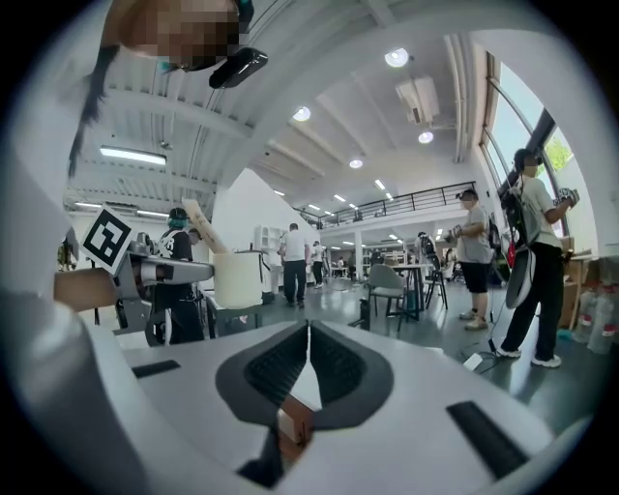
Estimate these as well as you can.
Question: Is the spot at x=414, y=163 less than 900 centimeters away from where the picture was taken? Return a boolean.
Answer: True

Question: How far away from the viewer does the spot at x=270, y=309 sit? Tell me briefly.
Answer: It's roughly 241 centimeters from the lens.

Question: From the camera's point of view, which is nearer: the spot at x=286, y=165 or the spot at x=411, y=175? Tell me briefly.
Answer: The spot at x=411, y=175 is closer to the camera.

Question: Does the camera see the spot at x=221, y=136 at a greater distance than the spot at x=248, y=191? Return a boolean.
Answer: False

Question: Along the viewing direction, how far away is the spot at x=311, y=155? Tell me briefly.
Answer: The depth is 668 centimeters.

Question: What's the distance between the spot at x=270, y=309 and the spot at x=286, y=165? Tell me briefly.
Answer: About 724 centimeters, straight-line.

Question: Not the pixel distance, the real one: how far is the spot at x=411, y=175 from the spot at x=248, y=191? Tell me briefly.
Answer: Around 664 centimeters.

